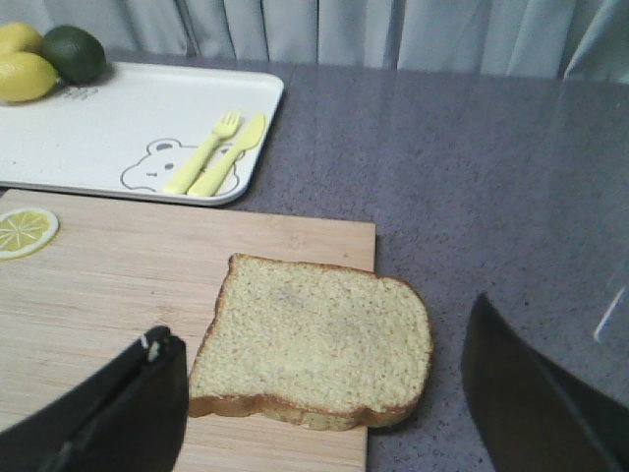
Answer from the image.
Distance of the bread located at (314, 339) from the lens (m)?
0.308 m
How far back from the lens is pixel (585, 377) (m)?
0.328 m
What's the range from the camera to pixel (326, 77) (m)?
0.668 m
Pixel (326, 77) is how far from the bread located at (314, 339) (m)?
0.454 m
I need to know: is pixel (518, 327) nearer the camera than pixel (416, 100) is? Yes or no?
Yes
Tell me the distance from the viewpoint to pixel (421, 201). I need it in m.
0.465 m
